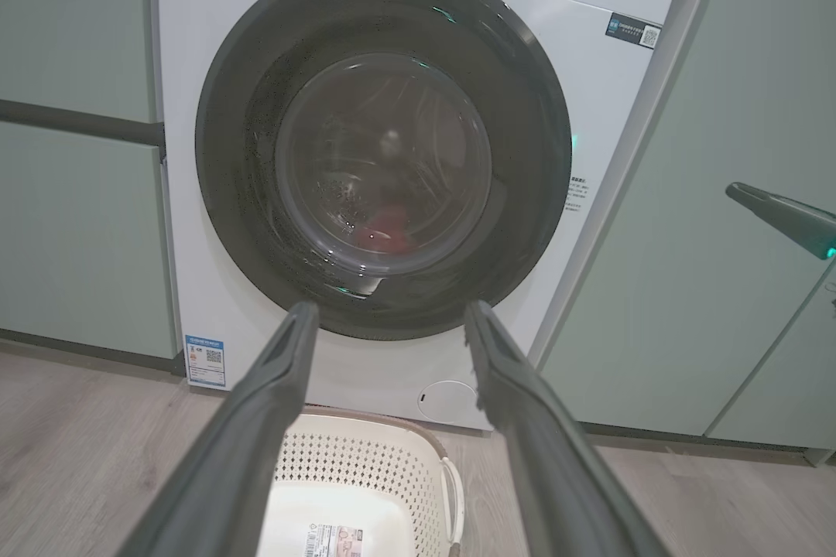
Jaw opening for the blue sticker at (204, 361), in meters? Approx. 0.076 meters.
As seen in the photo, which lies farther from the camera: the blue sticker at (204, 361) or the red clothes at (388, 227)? The blue sticker.
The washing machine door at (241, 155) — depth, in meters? Approx. 0.506 meters.
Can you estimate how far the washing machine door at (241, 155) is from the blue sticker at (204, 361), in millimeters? Approx. 400 millimeters.
